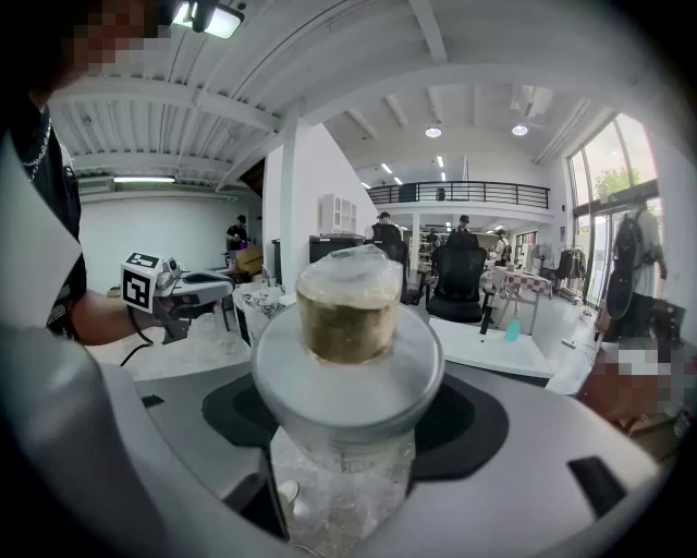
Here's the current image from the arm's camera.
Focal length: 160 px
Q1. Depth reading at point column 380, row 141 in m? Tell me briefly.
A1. Roughly 5.96 meters from the viewpoint.

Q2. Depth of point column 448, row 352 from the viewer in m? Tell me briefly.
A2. 0.74 meters or so.

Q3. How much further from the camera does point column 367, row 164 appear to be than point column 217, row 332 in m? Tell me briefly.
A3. Point column 367, row 164 is farther by 4.85 meters.

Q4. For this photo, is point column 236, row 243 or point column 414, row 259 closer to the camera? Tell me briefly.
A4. The closer one is point column 236, row 243.

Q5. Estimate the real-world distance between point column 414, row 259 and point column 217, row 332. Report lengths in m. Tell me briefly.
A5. Around 6.78 meters, point to point.

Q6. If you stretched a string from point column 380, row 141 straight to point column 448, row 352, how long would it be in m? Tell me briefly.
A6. The distance is about 8.28 meters.

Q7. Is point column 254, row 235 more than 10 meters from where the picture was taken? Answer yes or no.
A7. no

